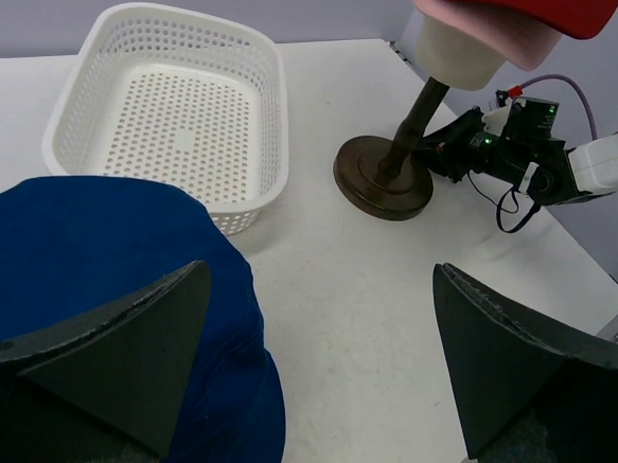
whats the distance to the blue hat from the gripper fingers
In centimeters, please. approximately 11.5 cm
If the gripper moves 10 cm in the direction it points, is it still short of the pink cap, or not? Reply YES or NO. YES
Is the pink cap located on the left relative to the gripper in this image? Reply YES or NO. NO
